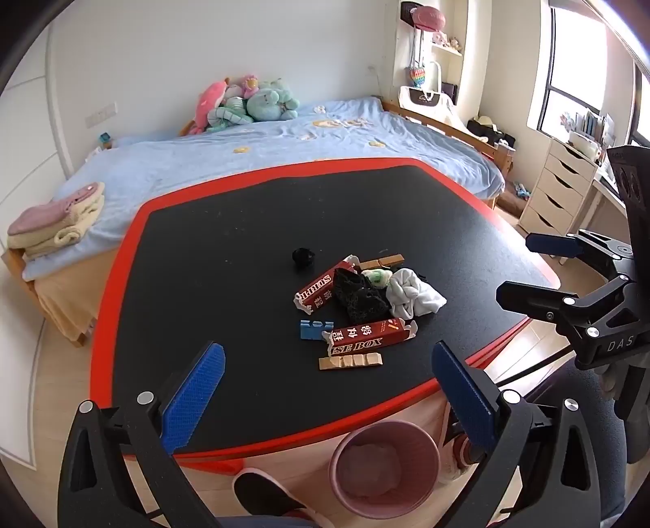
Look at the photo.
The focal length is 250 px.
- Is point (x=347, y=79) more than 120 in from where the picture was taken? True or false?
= False
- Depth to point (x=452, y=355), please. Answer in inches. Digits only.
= 3.5
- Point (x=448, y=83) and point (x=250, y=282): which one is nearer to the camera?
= point (x=250, y=282)
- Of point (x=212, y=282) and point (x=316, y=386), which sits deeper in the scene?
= point (x=212, y=282)
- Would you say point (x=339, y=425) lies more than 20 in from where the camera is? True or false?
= False
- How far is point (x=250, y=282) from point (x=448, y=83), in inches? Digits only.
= 86.7
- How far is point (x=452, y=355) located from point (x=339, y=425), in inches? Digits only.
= 5.5
